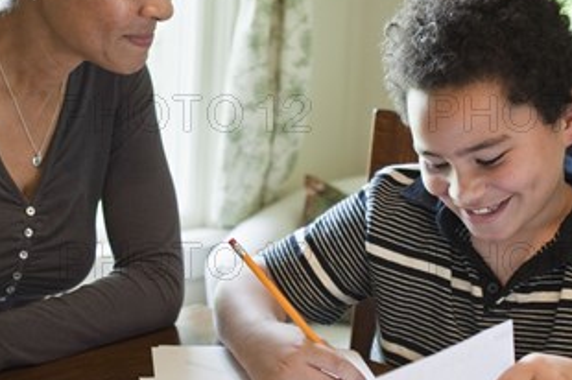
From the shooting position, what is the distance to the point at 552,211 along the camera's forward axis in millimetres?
1044

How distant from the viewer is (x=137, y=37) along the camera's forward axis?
3.63 ft

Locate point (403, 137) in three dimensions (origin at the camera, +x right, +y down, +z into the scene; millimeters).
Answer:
(191, -87, 1380)

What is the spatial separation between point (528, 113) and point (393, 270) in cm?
29

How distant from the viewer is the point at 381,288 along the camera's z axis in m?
1.14

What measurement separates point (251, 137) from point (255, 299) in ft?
4.72

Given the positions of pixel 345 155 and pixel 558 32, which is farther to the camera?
pixel 345 155

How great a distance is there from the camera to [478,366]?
692 millimetres

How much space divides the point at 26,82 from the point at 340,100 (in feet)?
6.65

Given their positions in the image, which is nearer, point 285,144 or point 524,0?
point 524,0

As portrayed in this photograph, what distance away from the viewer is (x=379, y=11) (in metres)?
3.06

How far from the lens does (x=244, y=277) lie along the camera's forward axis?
1.16 metres

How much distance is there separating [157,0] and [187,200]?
1576 millimetres

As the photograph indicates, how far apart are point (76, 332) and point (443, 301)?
47cm

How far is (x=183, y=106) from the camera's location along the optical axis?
2567mm

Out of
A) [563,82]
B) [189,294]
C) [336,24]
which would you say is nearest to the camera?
[563,82]

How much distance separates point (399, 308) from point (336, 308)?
0.34ft

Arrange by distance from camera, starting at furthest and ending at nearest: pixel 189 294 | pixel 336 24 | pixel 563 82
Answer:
pixel 336 24 > pixel 189 294 > pixel 563 82

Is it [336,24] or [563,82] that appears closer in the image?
[563,82]

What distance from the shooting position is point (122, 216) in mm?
1160

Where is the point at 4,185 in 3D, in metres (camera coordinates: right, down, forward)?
(-0.37, -0.01, 1.07)

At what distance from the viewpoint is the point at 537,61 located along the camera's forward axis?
3.16ft

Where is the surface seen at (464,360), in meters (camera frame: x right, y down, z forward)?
(0.14, 0.14, 0.68)
